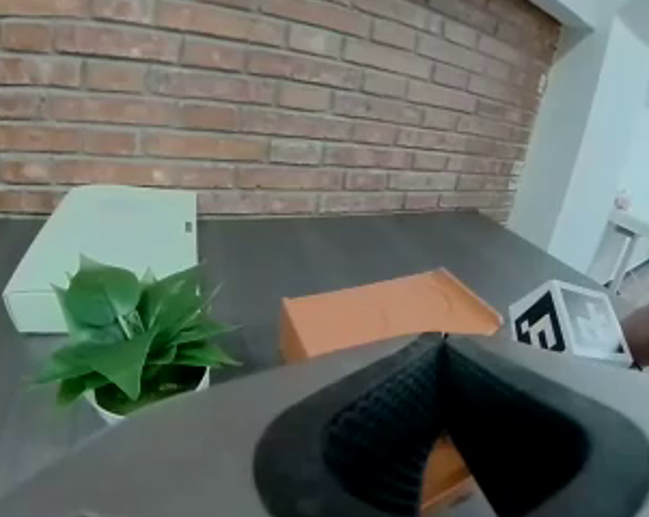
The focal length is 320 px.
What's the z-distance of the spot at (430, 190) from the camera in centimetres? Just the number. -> 90.3
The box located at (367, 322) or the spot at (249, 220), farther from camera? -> spot at (249, 220)
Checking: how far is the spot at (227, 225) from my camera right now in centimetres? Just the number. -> 74.0
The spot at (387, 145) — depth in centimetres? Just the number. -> 78.5
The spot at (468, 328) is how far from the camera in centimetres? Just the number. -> 40.2
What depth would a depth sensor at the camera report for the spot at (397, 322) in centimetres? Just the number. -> 41.0
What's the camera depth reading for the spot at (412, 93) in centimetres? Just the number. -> 72.5
